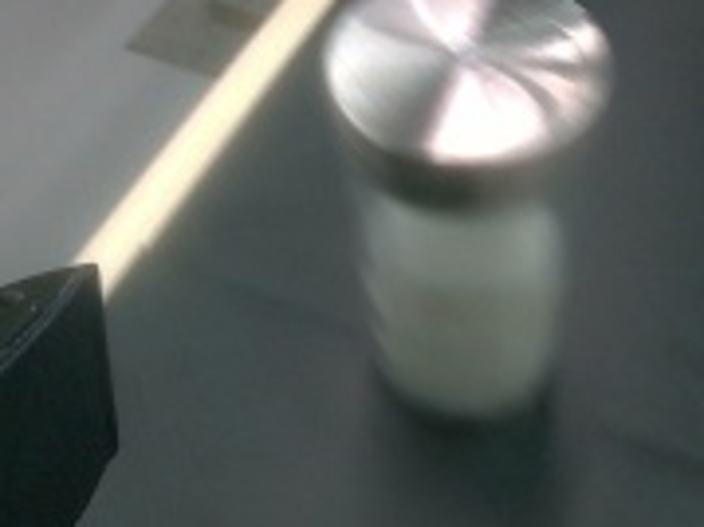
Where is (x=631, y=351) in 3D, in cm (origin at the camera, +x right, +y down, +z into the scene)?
(7.4, 2.4, 22.5)

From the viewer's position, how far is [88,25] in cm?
150.7

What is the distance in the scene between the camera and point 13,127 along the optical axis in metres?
1.388

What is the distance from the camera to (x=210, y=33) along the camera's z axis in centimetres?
146.4

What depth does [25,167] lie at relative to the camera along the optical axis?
4.395 feet

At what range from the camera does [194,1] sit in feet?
4.956

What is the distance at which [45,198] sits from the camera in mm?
1299

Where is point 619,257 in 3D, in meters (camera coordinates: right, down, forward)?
(0.077, -0.002, 0.242)

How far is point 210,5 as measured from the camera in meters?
1.502

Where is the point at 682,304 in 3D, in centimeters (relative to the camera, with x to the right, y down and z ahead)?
(9.1, 1.1, 23.2)

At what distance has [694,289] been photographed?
23.4 centimetres

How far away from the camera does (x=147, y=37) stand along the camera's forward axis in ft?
4.828
